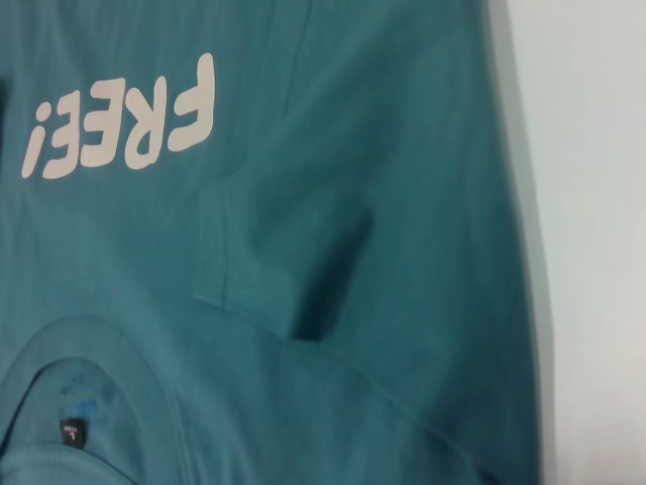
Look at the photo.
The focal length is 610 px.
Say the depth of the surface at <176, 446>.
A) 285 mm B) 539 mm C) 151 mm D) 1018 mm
A
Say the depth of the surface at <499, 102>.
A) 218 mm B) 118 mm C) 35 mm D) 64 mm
A
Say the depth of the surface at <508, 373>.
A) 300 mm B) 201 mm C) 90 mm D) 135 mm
B
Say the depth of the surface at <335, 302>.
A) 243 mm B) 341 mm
A
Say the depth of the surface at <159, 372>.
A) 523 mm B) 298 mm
B
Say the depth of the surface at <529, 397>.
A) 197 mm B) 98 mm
A
